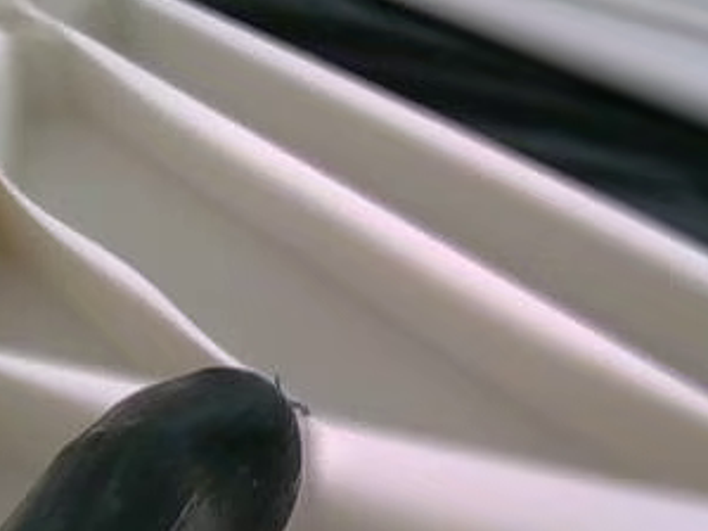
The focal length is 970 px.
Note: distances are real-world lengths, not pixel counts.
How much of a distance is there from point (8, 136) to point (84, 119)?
0.028m

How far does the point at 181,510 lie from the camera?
0.236ft

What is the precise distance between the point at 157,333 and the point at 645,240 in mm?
139

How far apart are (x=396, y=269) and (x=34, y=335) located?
0.335 ft

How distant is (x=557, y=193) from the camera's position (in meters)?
0.293

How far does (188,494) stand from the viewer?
0.241 feet

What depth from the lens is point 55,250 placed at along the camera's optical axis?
10.67 inches

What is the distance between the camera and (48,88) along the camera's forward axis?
380 mm

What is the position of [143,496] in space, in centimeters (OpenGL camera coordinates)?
(-1.5, -1.7, -7.0)

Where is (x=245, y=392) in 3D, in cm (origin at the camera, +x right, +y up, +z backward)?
(-1.0, -1.2, -9.1)

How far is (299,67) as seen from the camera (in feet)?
1.202

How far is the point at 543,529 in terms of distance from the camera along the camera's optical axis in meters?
0.184

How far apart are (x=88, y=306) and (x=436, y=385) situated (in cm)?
9.2

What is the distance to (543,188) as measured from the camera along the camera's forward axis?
0.972ft

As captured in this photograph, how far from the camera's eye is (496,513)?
7.31 inches

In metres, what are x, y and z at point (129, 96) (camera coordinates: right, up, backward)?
(-0.080, 0.060, -0.362)

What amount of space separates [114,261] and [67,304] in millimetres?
17
